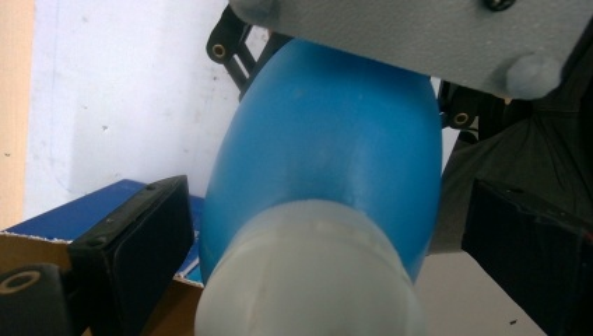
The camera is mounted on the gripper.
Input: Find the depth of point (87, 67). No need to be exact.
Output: 350 mm.
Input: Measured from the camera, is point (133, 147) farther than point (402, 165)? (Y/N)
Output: Y.
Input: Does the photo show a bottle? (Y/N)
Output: Y.
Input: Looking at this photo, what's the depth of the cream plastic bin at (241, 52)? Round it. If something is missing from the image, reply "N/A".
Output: N/A
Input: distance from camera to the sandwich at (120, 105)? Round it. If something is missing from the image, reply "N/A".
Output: N/A
